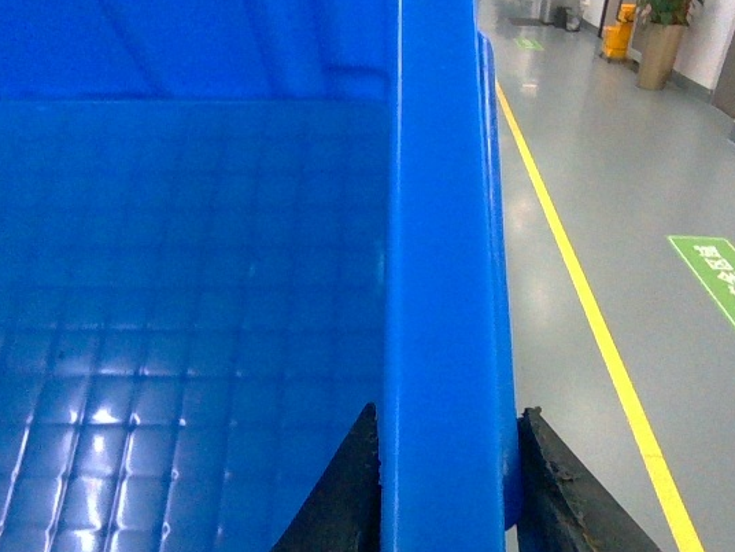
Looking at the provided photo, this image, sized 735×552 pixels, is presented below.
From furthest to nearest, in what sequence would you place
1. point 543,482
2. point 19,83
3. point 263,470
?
point 19,83
point 263,470
point 543,482

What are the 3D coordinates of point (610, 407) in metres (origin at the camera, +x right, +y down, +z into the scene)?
(0.652, 0.352, 1.441)

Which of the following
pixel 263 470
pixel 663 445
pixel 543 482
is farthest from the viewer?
pixel 663 445

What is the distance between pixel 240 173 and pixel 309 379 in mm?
105

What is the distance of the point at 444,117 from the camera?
0.309 feet

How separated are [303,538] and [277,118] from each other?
245 millimetres

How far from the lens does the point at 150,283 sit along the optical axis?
252 millimetres

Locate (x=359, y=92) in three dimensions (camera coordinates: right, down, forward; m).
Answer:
(-0.004, -0.094, 0.287)

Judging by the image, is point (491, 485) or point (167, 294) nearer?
point (491, 485)

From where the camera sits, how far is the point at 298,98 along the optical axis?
28.7 centimetres

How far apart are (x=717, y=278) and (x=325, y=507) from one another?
2.266m

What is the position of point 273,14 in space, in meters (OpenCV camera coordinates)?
(-0.044, -0.124, 0.266)

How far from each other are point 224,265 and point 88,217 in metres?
0.078

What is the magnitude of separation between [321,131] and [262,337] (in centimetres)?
10.7

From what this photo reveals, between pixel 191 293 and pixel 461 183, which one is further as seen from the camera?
pixel 191 293

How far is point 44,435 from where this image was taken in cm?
23.7

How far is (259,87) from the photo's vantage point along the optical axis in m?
0.291

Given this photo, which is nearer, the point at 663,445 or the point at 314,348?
the point at 314,348

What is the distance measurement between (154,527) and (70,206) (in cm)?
16.0

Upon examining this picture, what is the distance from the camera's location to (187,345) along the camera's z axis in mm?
242

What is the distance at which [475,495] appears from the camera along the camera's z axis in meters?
0.070

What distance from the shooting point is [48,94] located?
312 millimetres

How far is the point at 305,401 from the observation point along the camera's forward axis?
233mm
